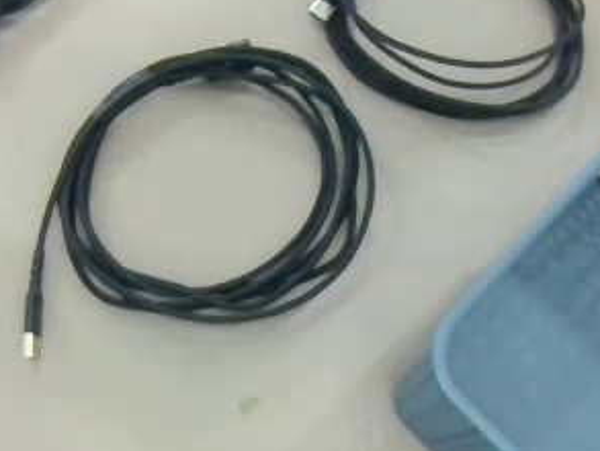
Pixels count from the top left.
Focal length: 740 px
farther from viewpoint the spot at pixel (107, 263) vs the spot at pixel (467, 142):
The spot at pixel (467, 142).
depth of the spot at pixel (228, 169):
41.8 cm.
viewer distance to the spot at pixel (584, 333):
40.0 cm.
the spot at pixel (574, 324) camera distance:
40.1 cm.
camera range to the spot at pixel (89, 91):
42.9 cm.
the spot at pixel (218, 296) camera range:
38.3 cm.
